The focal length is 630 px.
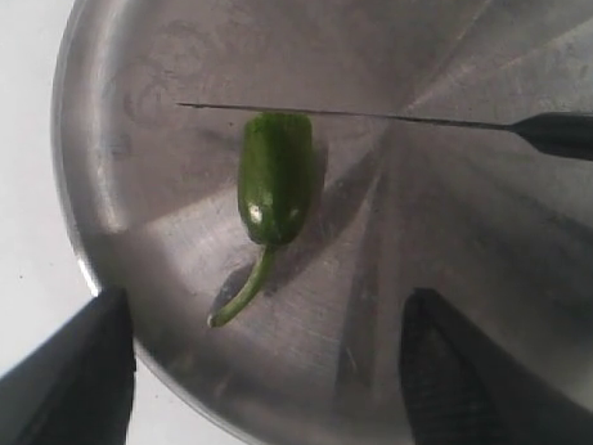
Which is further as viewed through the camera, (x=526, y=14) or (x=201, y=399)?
(x=526, y=14)

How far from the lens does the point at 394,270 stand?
239 mm

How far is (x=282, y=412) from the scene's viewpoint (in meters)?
0.226

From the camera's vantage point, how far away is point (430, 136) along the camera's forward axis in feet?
0.812

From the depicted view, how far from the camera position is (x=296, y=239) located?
239 mm

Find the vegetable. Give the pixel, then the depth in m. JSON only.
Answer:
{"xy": [275, 179], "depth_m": 0.210}

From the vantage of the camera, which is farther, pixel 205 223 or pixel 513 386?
pixel 205 223

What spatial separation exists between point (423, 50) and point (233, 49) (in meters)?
0.076

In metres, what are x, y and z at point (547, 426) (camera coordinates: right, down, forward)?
(0.029, 0.023, 0.078)

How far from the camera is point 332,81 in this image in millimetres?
249

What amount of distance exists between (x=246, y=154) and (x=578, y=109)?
13.2cm

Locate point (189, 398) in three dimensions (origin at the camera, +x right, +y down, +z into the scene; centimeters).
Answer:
(-3.6, 5.9, 21.9)

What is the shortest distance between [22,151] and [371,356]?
0.496 ft

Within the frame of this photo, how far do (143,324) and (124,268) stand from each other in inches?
0.86

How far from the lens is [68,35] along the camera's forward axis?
23.8cm

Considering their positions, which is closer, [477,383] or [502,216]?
[477,383]

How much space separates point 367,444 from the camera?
0.226 m

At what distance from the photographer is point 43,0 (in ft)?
0.811
